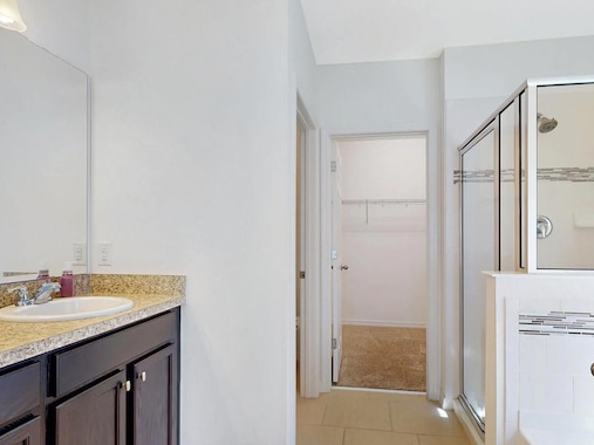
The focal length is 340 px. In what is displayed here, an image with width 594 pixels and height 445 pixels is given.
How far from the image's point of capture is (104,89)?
1896 mm

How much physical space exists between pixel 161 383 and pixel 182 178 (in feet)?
3.26

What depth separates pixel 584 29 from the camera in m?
2.28

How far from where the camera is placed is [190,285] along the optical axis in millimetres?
1716

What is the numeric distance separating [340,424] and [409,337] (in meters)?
2.17

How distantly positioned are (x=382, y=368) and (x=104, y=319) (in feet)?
8.38

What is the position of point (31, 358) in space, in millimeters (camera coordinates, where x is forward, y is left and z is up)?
(978, 771, -399)

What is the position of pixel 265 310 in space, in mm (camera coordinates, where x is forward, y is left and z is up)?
(1624, 152, -436)

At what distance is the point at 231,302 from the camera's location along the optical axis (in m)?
1.66

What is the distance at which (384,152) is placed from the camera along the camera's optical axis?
14.9 feet

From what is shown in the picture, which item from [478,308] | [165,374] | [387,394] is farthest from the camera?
[387,394]

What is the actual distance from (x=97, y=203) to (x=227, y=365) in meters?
1.11

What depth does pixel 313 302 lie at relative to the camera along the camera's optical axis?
99.7 inches

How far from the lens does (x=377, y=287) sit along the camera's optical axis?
14.8 ft

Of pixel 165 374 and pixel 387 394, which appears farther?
pixel 387 394

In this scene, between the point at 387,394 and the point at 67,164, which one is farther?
the point at 387,394

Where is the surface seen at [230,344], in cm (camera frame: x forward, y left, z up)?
(165, 33, -61)

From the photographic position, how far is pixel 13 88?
1562 millimetres

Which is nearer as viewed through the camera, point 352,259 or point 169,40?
point 169,40

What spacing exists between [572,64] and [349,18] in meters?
1.60

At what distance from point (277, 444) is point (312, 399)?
932 millimetres

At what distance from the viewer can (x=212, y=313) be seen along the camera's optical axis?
1.68 meters

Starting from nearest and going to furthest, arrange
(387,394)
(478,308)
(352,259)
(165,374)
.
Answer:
1. (165,374)
2. (478,308)
3. (387,394)
4. (352,259)
